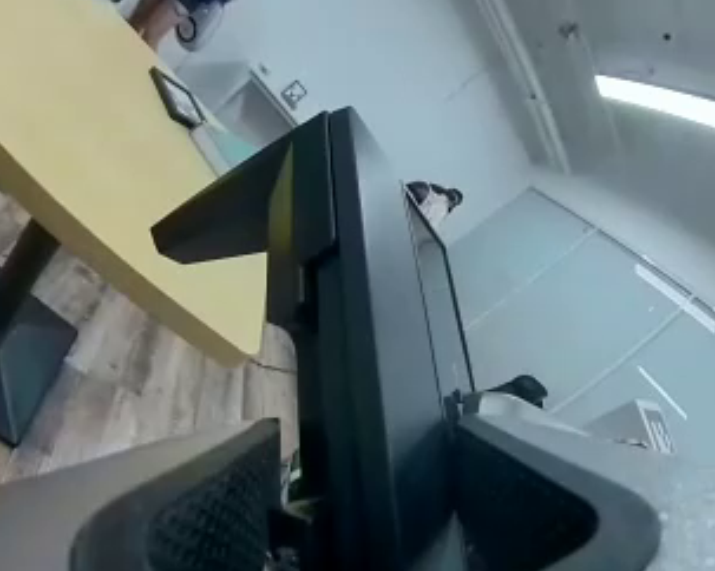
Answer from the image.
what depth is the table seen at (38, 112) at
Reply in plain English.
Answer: Seen from the camera, the table seen at (38, 112) lies at a depth of 0.9 ft.
